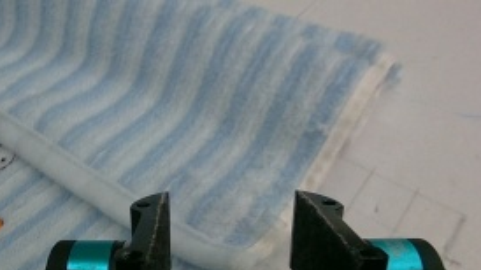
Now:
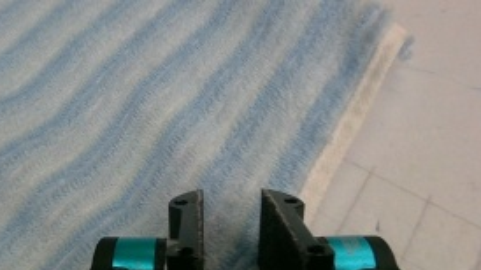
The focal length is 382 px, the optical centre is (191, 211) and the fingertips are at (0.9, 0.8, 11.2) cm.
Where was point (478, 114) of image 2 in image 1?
[458, 132]
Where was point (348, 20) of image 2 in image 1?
[339, 53]
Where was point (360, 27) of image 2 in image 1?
[351, 60]
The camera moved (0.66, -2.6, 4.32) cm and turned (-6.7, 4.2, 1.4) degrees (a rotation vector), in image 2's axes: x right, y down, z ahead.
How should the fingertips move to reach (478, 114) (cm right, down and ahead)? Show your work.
Match in image 1: (458, 132)
Lens distortion: small
Corrected for the turn = (458, 132) rotated by (6.7, -4.2, -1.4) degrees = (423, 83)
Parallax in x = 423 - 478 = -55 px
Pixels from centre = 423 - 191 = 232 px
Depth = (focal length * move right - pixels from centre * move ahead) / parallax = (382 * 0.66 - 232 * 4.32) / (-55) = (252.12 - 1002.24) / (-55) = -750.12 / (-55) = 13.6 cm
Right of the camera = (x - centre x) * depth / focal length = (478 - 191) * 13.6 / 382 = 10.2 cm
Down from the camera = (y - centre y) * depth / focal length = (114 - 211) * 13.6 / 382 = -3.5 cm
From the fingertips = (right, down, depth) - fingertips = (10.2, -3.5, 13.6) - (0.9, 0.8, 11.2) = (9.3, -4.3, 2.4) cm
Would closing now pinch that exact spot? no
